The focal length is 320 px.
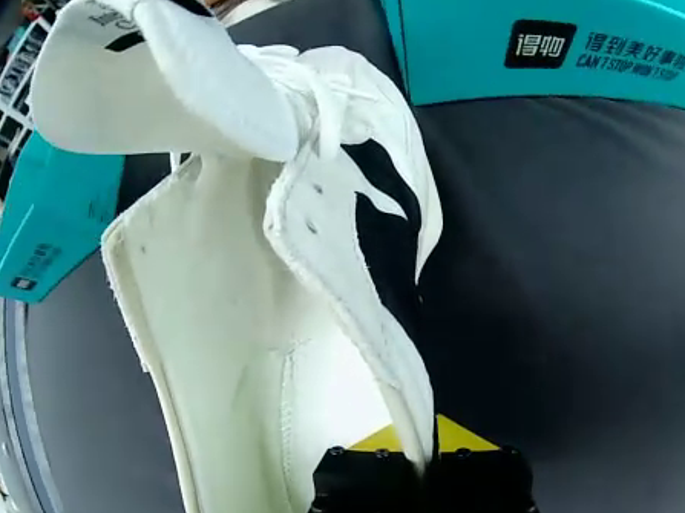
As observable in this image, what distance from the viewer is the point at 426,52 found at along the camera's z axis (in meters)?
0.208

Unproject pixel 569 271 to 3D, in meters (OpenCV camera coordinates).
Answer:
(0.169, 0.007, 0.199)

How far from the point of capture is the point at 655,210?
0.186m

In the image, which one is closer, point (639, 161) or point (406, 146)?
point (406, 146)

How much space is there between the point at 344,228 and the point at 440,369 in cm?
15.9

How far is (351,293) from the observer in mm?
86

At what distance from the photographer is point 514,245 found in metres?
0.217

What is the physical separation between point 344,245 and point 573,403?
216mm

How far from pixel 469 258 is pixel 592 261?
0.335ft

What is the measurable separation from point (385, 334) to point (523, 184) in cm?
20.7

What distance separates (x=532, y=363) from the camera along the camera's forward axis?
0.192 meters

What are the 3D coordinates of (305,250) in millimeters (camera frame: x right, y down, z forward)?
(-9, -2, 81)

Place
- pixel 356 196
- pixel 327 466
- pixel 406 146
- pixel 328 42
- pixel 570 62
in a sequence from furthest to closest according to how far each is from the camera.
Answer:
pixel 328 42
pixel 570 62
pixel 406 146
pixel 356 196
pixel 327 466

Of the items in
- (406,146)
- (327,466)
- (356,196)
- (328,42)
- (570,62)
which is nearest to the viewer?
(327,466)

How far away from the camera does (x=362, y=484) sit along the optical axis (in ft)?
0.226

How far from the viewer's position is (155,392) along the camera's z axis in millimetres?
280

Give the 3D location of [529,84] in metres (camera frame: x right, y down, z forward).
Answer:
(0.156, -0.165, 0.229)

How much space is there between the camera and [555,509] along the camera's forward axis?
0.501 feet

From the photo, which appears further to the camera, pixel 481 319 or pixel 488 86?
pixel 488 86

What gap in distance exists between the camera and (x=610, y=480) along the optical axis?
0.469 feet

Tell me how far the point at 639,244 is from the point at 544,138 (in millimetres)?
127

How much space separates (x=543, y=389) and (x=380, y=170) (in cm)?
19.1

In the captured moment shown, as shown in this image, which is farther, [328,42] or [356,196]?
[328,42]
